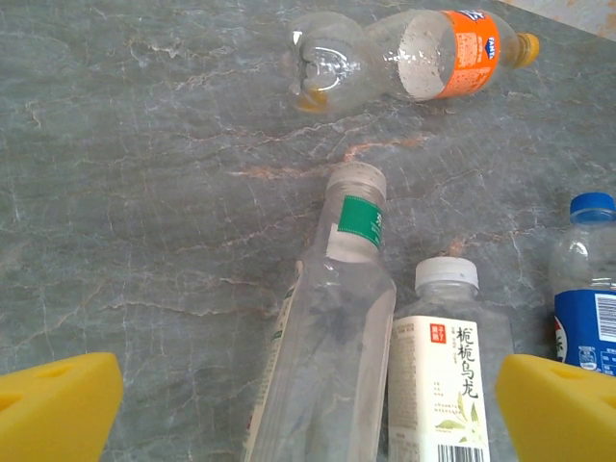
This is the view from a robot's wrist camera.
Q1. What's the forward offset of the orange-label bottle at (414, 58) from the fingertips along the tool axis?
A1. about 0.25 meters

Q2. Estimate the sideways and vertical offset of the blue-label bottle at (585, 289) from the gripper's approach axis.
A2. 0.20 meters to the right; 0.08 meters down

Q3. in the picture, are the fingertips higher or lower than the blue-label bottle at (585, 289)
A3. lower

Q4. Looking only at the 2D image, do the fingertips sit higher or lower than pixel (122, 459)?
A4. higher

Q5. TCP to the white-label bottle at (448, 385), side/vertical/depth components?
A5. 0.08 meters to the right; 0.09 meters down; 0.08 meters forward

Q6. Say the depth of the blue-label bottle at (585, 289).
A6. about 0.27 meters

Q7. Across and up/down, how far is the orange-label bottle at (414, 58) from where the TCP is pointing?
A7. 0.08 meters to the right; 0.07 meters up

